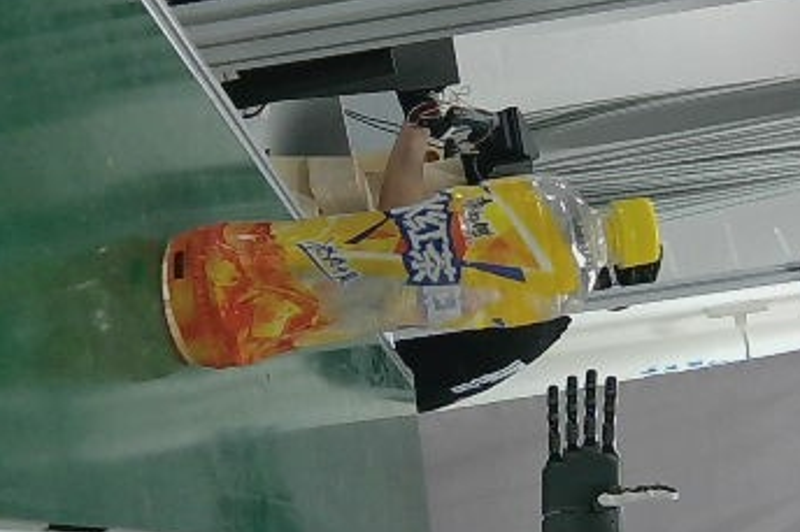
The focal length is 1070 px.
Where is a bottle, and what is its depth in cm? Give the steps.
Pixel: (510, 252)
Endpoints: (163, 301), (656, 230)
Size in pixels = √((656 − 163)² + (301 − 230)²) = 498 px
Physical size ≈ 22.1 cm
Depth = focal length × physical size / size in pixels = 1070 × 22.1 / 498 = 47.5 cm
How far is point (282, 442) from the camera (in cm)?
69.3
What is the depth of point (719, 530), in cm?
183.1
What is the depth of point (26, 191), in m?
0.339
